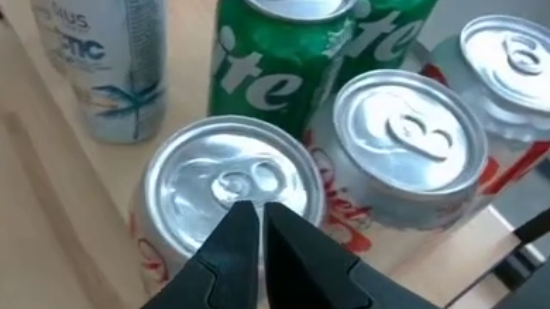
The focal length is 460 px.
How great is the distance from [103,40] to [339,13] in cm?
10.7

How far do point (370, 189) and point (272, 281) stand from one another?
7.1 centimetres

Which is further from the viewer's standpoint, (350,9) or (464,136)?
(350,9)

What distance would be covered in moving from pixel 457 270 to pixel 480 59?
0.135m

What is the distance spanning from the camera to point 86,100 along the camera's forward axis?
9.68 inches

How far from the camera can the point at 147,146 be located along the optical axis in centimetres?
28.3

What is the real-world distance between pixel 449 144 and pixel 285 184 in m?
0.065

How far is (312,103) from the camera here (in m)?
0.226

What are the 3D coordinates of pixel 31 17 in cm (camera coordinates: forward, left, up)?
(33.1, 18.7, 10.5)

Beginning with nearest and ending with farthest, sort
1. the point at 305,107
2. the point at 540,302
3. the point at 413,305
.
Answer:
the point at 413,305, the point at 540,302, the point at 305,107

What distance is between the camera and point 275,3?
7.54 inches

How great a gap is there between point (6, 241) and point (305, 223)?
262 mm

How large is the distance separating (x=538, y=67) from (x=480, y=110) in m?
0.033

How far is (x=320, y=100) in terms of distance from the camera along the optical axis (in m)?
0.230

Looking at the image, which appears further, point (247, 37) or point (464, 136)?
point (247, 37)

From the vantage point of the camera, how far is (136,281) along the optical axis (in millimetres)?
281

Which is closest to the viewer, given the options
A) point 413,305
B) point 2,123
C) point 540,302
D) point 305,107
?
point 413,305

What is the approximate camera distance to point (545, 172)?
149.1cm

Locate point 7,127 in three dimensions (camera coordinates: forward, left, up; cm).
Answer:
(32.5, 20.2, 2.0)

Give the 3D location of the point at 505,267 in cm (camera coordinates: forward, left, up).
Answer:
(31.6, -15.0, -7.4)

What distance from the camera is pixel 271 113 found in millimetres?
223

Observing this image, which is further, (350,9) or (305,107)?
(305,107)

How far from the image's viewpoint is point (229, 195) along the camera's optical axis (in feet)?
0.426
